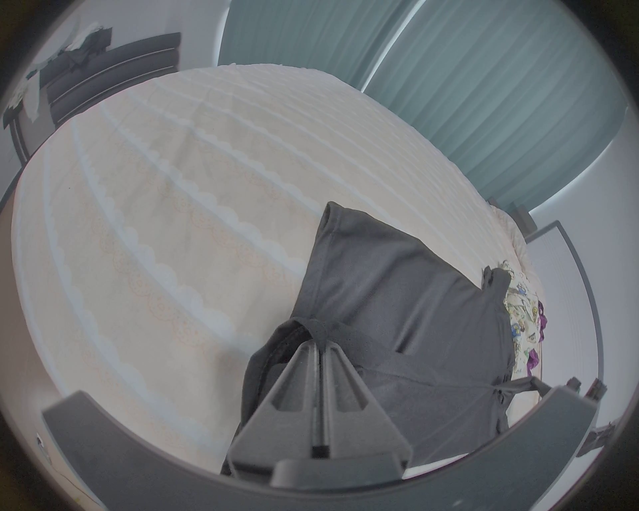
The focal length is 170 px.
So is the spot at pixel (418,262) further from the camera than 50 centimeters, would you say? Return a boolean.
false
